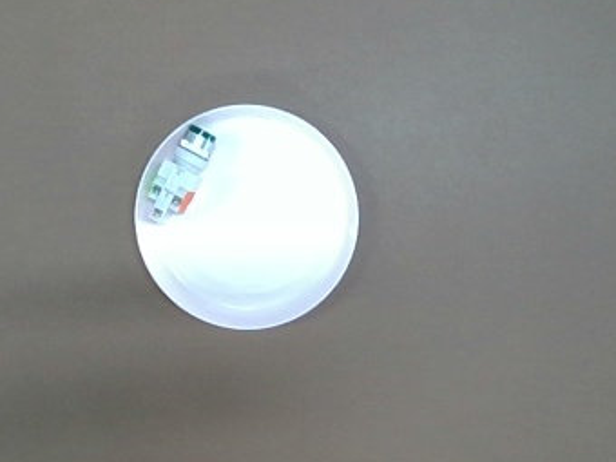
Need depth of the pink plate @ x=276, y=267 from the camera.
approximately 23.4 inches
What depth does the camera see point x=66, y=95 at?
approximately 23.1 inches
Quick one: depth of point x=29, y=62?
approximately 23.0 inches
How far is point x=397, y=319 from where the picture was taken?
approximately 23.7 inches
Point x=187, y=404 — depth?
approximately 23.7 inches
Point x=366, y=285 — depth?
approximately 23.6 inches
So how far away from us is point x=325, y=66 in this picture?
approximately 23.2 inches
